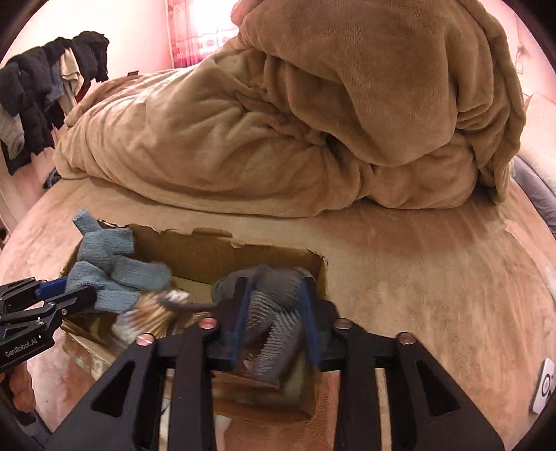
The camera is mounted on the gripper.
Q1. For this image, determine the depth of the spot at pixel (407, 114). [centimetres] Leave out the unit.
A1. 14.7

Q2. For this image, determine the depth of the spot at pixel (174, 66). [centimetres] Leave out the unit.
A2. 200.9

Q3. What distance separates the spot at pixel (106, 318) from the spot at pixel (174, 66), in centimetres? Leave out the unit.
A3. 313.9

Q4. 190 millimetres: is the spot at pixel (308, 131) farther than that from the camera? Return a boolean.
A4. true

